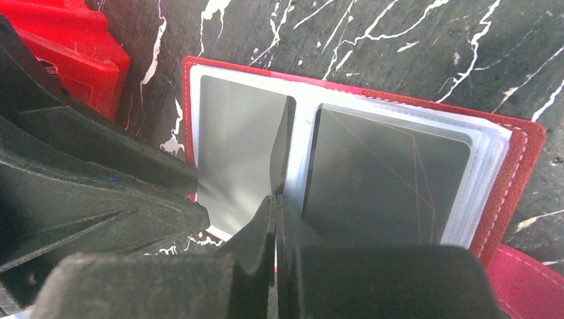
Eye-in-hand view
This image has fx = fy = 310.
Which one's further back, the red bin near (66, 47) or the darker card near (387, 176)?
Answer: the red bin
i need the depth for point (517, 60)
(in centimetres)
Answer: 9.1 centimetres
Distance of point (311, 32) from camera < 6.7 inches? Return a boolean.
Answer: true
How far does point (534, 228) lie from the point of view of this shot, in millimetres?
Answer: 97 millimetres
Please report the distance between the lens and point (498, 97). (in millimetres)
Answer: 96 millimetres
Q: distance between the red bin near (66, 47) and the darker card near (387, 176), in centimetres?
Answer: 17.7 centimetres
